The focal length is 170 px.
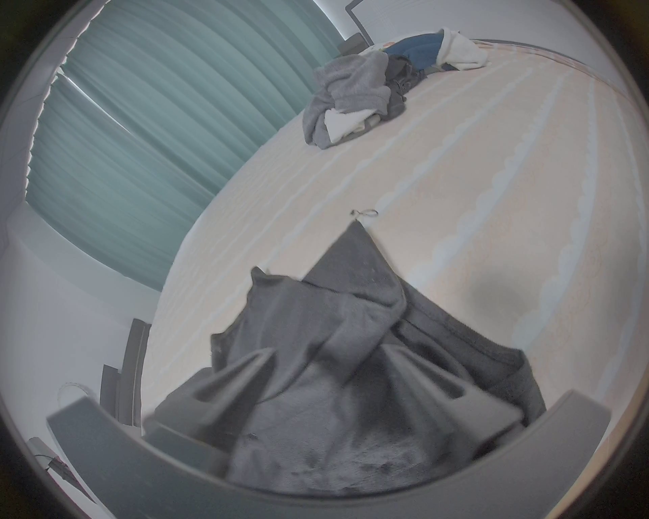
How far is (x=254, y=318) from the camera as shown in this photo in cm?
19.1

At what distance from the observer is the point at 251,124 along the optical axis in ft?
3.42

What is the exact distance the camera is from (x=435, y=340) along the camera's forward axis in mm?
91

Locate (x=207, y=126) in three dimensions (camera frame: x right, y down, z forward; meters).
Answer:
(-0.858, -0.980, 0.938)

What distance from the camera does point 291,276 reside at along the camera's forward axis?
0.641 feet

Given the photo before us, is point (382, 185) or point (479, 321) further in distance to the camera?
point (382, 185)

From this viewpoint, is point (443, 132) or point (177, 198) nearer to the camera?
point (443, 132)

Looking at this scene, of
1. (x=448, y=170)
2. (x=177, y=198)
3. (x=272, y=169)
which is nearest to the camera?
(x=448, y=170)

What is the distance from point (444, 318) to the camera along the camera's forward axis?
0.309 feet

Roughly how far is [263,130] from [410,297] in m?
1.49

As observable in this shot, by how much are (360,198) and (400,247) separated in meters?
0.08

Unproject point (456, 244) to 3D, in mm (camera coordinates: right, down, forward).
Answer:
(98, -11, 111)

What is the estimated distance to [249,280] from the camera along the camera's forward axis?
0.25 meters

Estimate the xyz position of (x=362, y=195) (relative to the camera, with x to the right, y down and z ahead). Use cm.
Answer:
(4.4, -7.4, 19.1)

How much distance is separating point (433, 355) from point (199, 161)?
1.67 metres

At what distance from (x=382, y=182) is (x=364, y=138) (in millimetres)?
140

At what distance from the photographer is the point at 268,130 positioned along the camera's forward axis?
110.5 centimetres

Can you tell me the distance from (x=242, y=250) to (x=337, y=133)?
10.90 inches

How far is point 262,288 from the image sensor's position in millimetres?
209

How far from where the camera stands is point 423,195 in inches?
5.71

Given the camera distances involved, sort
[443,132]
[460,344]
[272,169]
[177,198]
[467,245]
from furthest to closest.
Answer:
1. [177,198]
2. [272,169]
3. [443,132]
4. [467,245]
5. [460,344]

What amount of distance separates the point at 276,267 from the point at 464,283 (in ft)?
0.65

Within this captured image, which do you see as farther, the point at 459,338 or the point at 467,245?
the point at 467,245
